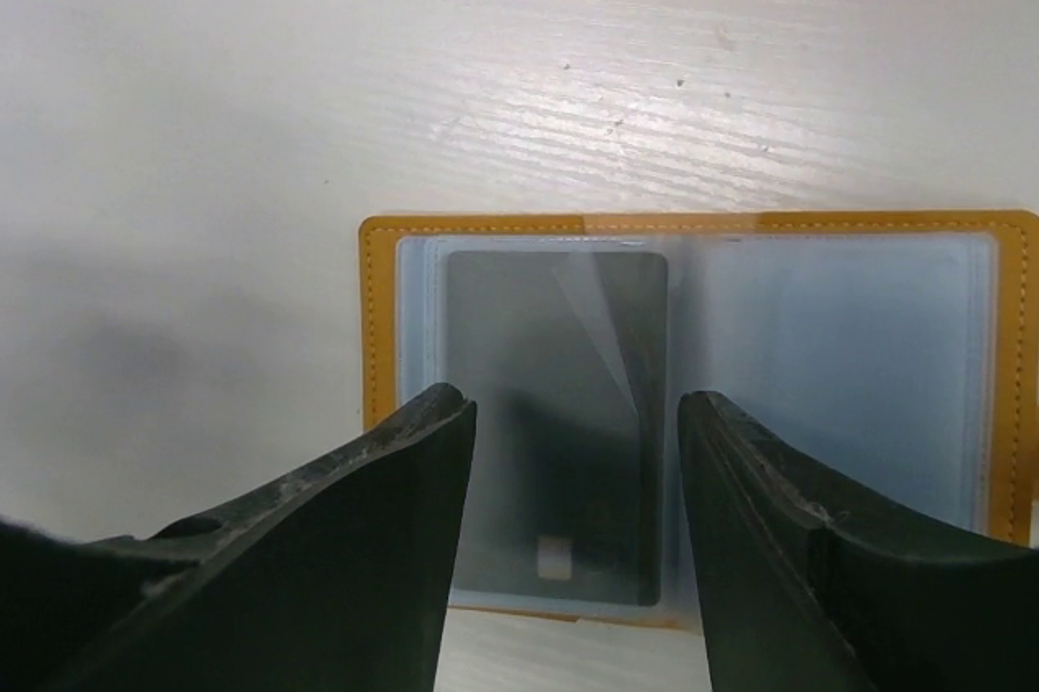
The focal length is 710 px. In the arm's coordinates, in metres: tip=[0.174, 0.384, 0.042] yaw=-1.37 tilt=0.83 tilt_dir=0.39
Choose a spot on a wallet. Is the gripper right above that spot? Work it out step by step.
Wallet: pixel (851, 318)
Spot straight below the gripper: (592, 389)
Gap right in the picture ≈ 0.060 m
Gap up in the picture ≈ 0.018 m
Picture right, in the arm's axes = (cos(yaw), sin(yaw)) = (cos(-1.37), sin(-1.37)) = (0.199, -0.980)
Picture up, in the arm's axes = (-sin(yaw), cos(yaw)) = (0.980, 0.199)
Move = gap right · picture right + gap up · picture up = 0.060 · (0.199, -0.980) + 0.018 · (0.980, 0.199) = (0.030, -0.055) m
New position = tip + move = (0.174, 0.384) + (0.030, -0.055) = (0.204, 0.329) m
Distance to move = √(0.030² + (-0.055)²) = 0.063 m
Lined up (within 0.02 m)? 0.063 ≥ 0.02, so no
